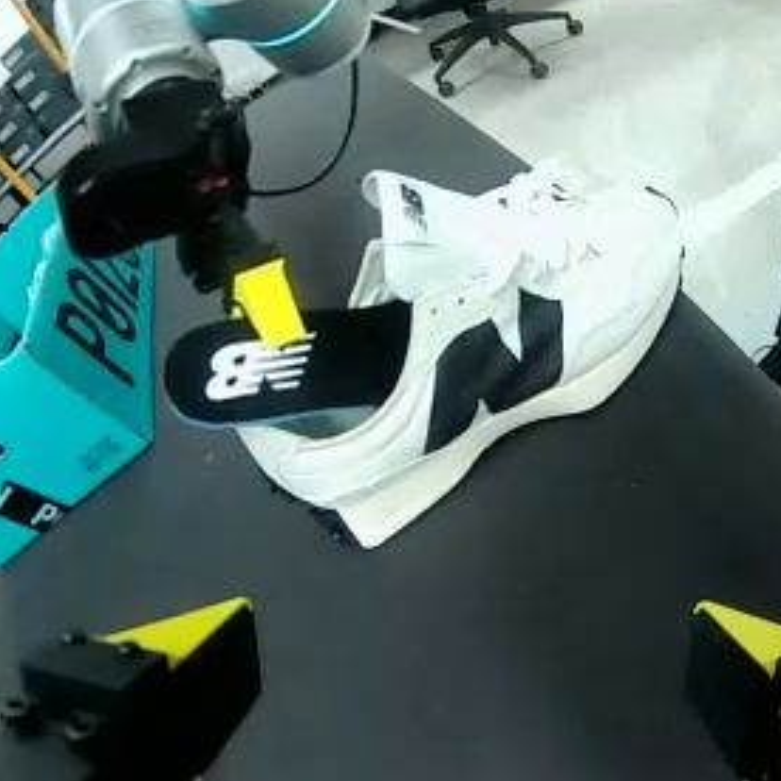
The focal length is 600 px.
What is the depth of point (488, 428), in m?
0.34
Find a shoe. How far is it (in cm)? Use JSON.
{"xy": [541, 278], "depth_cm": 31.4}
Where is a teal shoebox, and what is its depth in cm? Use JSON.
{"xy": [32, 411], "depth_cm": 39.6}
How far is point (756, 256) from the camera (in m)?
1.26
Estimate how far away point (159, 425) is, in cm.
49.3
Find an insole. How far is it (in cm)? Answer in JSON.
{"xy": [227, 377], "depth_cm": 27.3}
